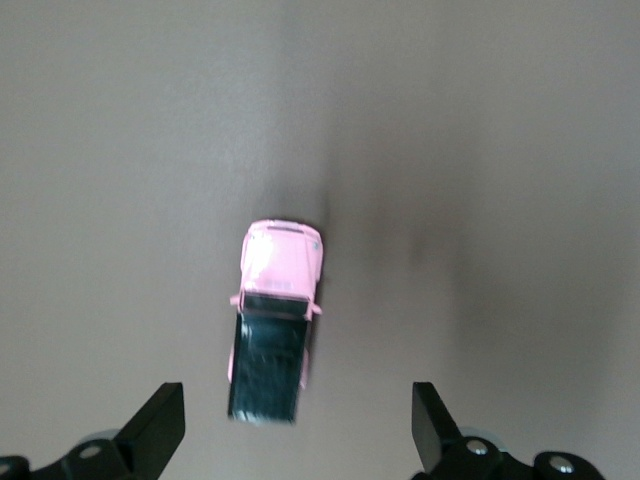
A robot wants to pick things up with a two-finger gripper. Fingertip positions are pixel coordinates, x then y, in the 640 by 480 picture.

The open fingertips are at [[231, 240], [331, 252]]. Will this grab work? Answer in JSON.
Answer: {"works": false, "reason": "off_balance"}

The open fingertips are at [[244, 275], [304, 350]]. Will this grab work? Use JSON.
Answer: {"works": false, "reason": "too_narrow"}

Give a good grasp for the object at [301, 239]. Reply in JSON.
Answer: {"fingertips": [[225, 308], [325, 316]]}

